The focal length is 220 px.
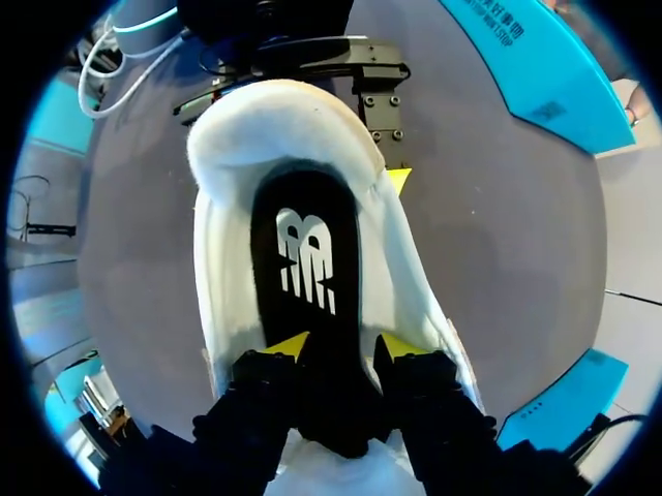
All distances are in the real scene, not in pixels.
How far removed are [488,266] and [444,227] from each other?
59 millimetres

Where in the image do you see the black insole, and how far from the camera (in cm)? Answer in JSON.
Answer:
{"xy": [305, 253], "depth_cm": 11.4}

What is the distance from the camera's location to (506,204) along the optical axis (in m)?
0.16

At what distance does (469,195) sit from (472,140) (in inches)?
2.28

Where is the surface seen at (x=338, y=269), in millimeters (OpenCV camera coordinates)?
(-4, 8, 114)

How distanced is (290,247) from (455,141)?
0.17 meters

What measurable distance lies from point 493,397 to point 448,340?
21.3 cm

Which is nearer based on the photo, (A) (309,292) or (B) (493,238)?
(A) (309,292)

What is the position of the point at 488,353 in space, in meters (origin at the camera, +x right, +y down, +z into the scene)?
(0.147, 0.103, 0.171)

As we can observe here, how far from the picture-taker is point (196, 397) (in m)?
0.16

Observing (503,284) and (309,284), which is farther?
(503,284)

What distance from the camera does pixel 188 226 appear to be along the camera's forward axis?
14.9 centimetres

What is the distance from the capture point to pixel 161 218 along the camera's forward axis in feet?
0.48

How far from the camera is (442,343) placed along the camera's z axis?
0.283ft

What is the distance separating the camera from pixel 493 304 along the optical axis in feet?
0.55

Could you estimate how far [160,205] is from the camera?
14.5 centimetres

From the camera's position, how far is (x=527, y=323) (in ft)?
0.57
